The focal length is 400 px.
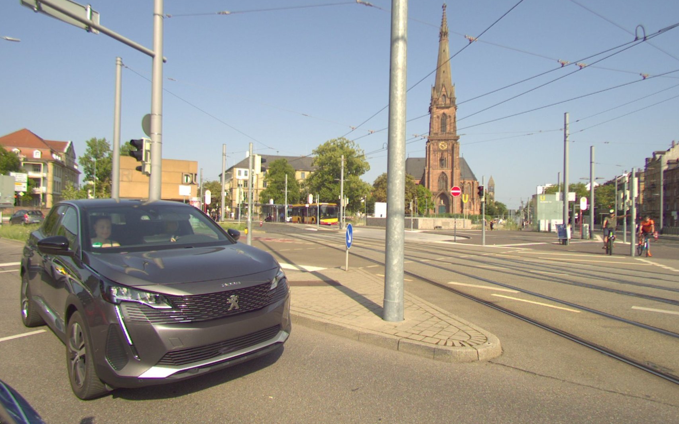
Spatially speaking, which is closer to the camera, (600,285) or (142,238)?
(142,238)

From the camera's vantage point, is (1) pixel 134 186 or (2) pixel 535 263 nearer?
(2) pixel 535 263

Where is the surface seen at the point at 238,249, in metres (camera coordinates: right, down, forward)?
(-1.07, 0.39, 4.20)

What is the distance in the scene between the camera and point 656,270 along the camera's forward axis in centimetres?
1230

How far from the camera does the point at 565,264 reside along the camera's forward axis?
1324cm

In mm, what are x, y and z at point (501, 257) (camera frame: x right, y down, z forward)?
(6234, 1691, 15504)

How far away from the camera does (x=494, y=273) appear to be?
1071cm

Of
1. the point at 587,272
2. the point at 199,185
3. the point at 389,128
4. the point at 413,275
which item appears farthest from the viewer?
the point at 199,185

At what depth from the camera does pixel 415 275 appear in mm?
9927

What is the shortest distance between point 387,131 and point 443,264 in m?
8.64

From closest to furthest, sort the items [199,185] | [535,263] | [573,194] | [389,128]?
1. [389,128]
2. [535,263]
3. [573,194]
4. [199,185]

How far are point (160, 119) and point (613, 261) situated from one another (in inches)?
617

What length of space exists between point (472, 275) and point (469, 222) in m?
44.0

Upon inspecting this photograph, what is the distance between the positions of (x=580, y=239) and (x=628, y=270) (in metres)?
23.1

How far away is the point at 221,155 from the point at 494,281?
94.7 ft

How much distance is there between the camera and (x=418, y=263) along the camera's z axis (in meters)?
12.6

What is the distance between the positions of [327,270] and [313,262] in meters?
3.11

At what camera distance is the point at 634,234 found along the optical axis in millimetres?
16813

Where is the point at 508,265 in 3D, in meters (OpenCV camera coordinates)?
(5.33, 1.64, 12.68)

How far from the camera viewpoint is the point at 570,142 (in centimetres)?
2412

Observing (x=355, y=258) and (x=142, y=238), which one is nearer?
(x=142, y=238)

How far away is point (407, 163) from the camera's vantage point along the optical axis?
197 inches

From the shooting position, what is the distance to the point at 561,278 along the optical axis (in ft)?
32.7
